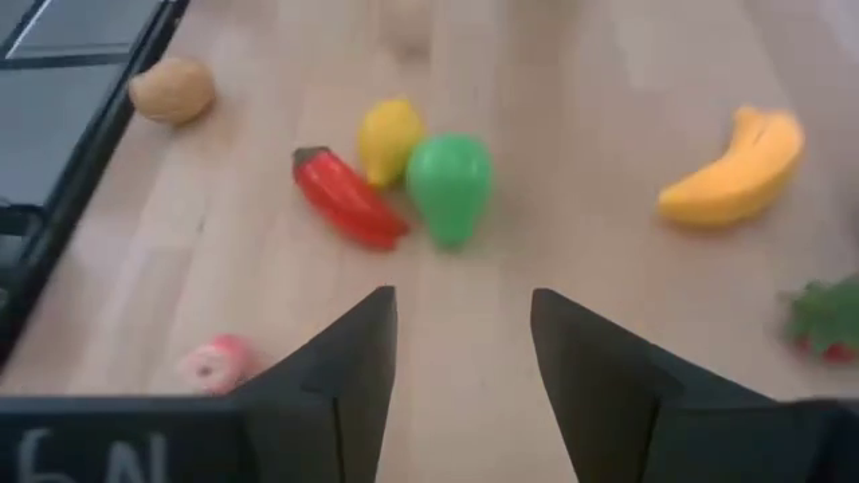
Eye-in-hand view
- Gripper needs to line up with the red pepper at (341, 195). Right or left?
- Left.
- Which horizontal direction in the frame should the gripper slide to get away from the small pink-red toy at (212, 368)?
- Right.
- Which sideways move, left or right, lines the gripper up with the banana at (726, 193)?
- Right.
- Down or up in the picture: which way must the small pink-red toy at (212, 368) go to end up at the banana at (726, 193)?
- Up.
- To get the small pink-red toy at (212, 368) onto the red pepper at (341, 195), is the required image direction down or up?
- Up.
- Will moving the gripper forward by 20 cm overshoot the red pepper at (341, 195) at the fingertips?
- Yes.
